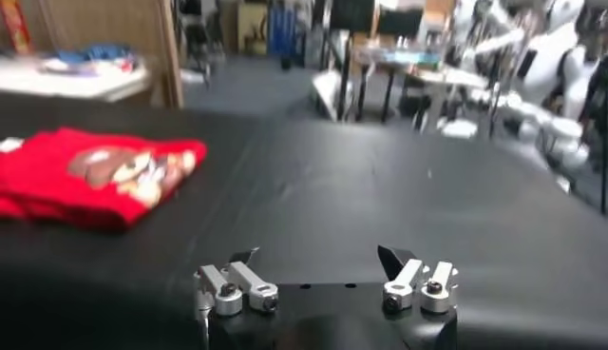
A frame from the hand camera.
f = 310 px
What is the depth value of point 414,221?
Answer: I'd estimate 45.0 cm.
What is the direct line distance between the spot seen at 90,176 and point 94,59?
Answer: Estimated: 88.4 cm.
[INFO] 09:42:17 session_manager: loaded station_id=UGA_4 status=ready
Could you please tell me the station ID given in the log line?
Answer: UGA_4
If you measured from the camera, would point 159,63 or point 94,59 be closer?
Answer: Point 94,59 is closer.
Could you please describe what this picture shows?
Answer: A robot gripper with metal linkages is at the bottom edge, facing a black surface with a folded red cloth item bearing a cartoon-like print on the left, and a blurry workshop-like room lies behind.
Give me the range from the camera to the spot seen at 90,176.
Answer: Somewhere near 40.6 cm.
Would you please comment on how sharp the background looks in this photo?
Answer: The background looks blurry and out of focus.
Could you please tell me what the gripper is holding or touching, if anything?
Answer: The gripper does not appear to be holding anything.
